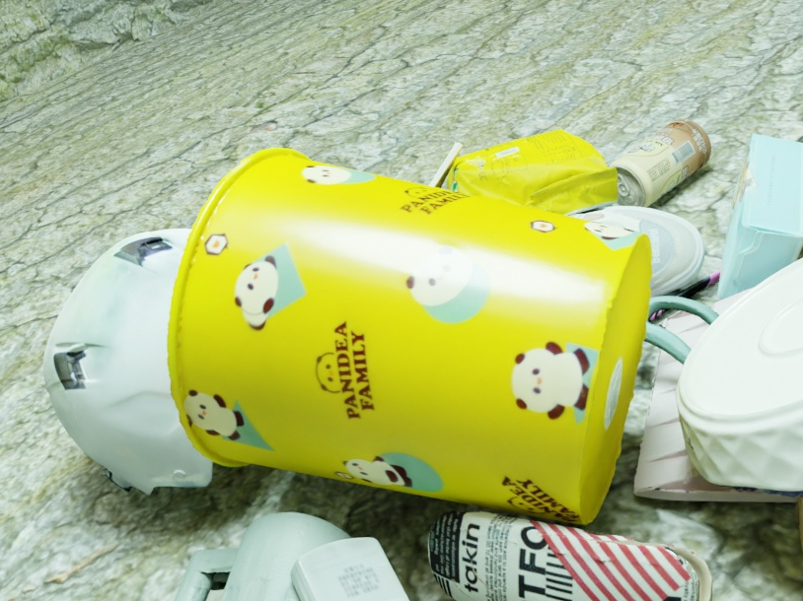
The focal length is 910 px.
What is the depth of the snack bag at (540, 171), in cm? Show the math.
Edge pixels: (454, 159), (617, 194)
Actual size ≈ 17.2 cm
Apparent size = √((617 - 454)² + (194 - 159)²) = 167 px
Depth = focal length · actual size / apparent size = 910 · 17.2 / 167 = 93.7 cm
